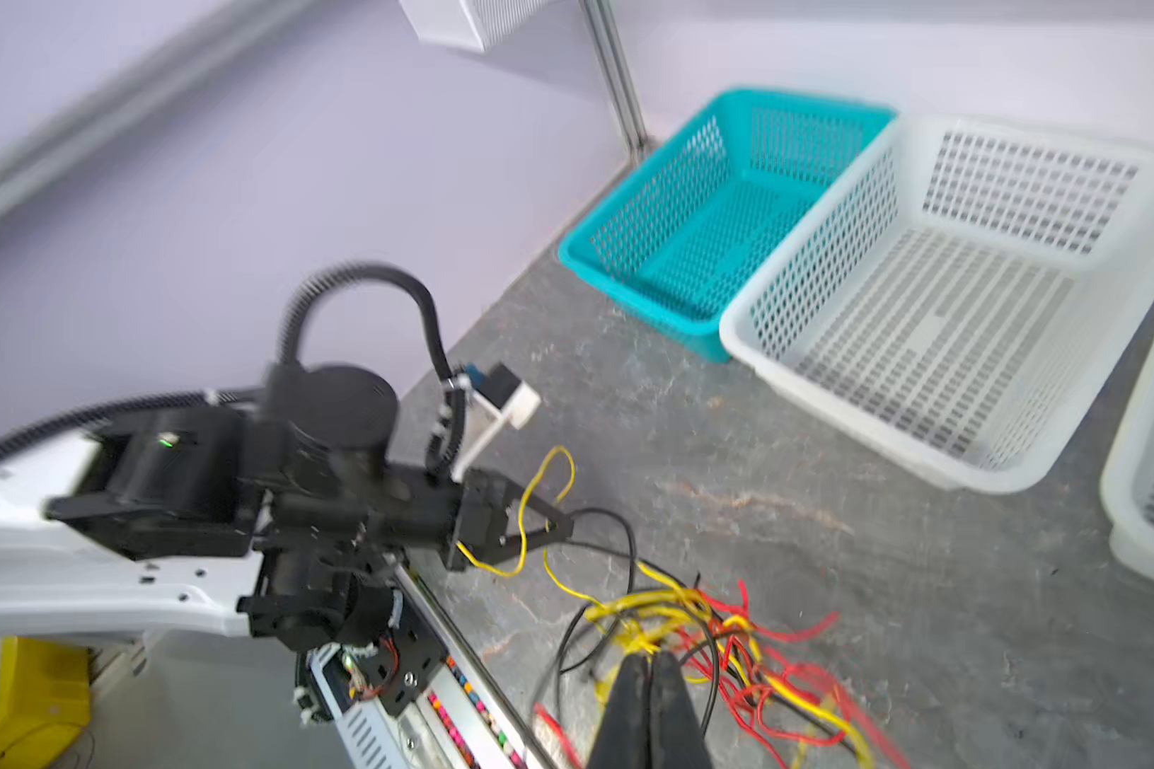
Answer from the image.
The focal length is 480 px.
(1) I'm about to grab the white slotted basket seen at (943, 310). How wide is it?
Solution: 10.7 in
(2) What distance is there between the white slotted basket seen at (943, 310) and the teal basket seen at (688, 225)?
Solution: 13.8 in
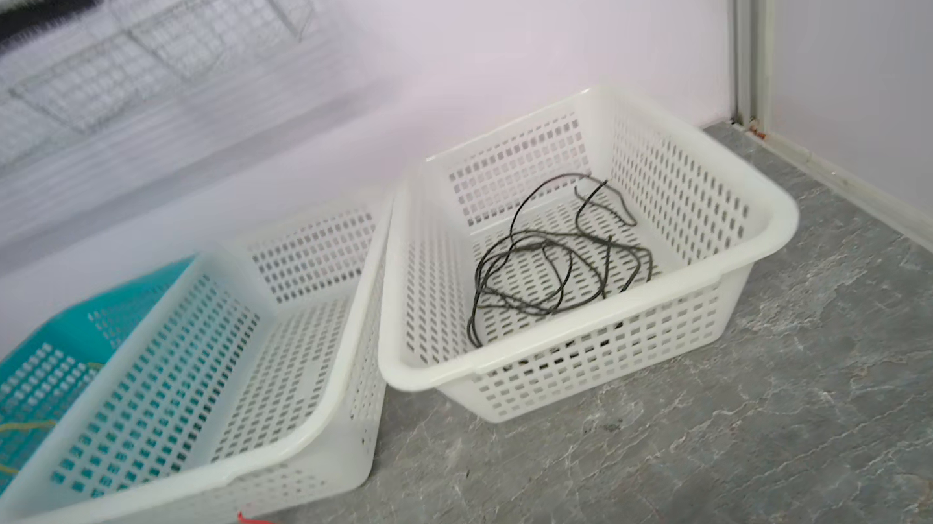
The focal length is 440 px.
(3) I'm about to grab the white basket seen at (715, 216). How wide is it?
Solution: 10.3 in
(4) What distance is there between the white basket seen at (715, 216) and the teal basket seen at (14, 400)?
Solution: 30.4 in
